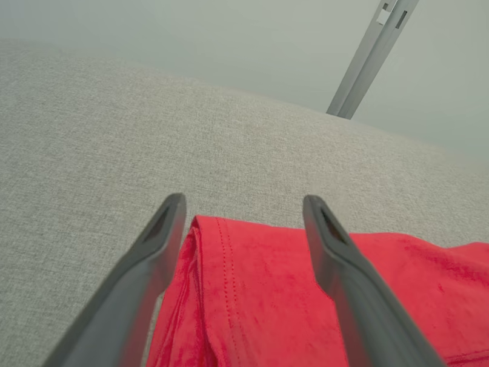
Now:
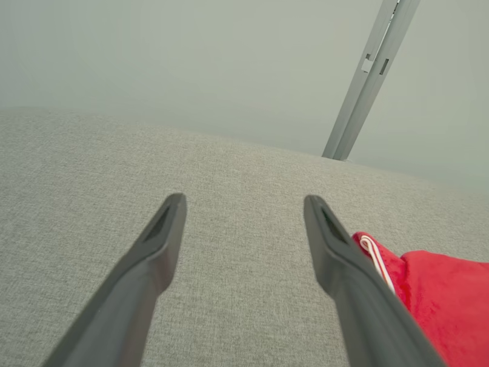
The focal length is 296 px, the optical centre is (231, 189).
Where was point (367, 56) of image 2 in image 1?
[385, 6]
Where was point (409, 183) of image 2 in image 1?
[419, 147]
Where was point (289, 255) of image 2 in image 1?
[296, 216]
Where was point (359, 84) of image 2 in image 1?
[372, 37]
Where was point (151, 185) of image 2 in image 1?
[142, 131]
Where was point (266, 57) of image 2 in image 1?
[274, 0]
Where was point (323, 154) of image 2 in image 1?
[326, 113]
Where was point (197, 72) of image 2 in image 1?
[196, 12]
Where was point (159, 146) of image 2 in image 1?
[153, 89]
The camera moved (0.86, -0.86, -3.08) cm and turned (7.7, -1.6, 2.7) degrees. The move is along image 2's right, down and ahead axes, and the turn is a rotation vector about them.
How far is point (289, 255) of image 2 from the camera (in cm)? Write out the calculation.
In image 1: (296, 216)
Lens distortion: small
Without the rotation = (296, 216) rotated by (-7.7, 1.6, -2.7) degrees = (308, 254)
Shift in x = 308 − 289 = 19 px
Pixels from centre = 308 − 231 = 77 px
Depth = (focal length × move right − pixels from centre × move ahead) / shift = (296 × 0.86 − 77 × (-3.08)) / 19 = (254.56 − (-237.16)) / 19 = 491.72 / 19 = 25.9 cm
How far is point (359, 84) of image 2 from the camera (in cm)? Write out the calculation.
In image 1: (372, 37)
Lens distortion: small
Without the rotation = (372, 37) rotated by (-7.7, 1.6, -2.7) degrees = (368, 76)
Shift in x = 368 − 359 = 9 px, too small to triangulate
Depth by eye ≈ 68.8 cm
